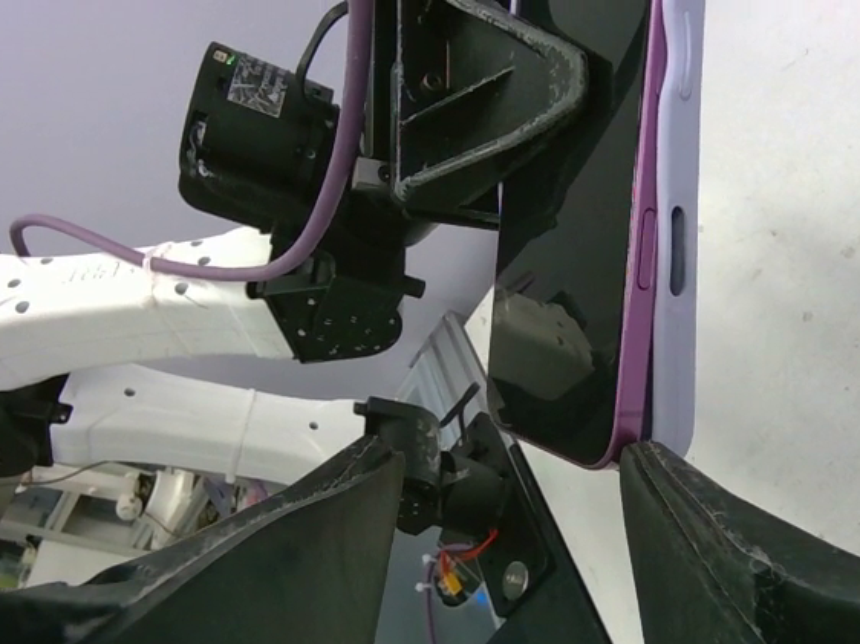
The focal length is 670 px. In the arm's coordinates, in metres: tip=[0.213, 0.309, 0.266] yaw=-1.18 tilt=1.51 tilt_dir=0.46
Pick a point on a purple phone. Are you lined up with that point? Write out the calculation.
Purple phone: at (577, 198)
Spot straight below the gripper: (562, 468)
Offset right in the image ~ 0.030 m
Offset up in the image ~ 0.054 m
Image right, in the arm's axes = (cos(yaw), sin(yaw)) = (cos(-1.18), sin(-1.18)) = (0.381, -0.925)
Image up, in the arm's axes = (-sin(yaw), cos(yaw)) = (0.925, 0.381)
Move = offset right * image right + offset up * image up = 0.030 * (0.381, -0.925) + 0.054 * (0.925, 0.381) = (0.061, -0.007) m
Target = tip + move = (0.213, 0.309) + (0.061, -0.007) = (0.274, 0.302) m
Distance to move = sqrt(0.061**2 + (-0.007)**2) = 0.061 m
Lined up (within 0.02 m)? 0.061 >= 0.02, so no
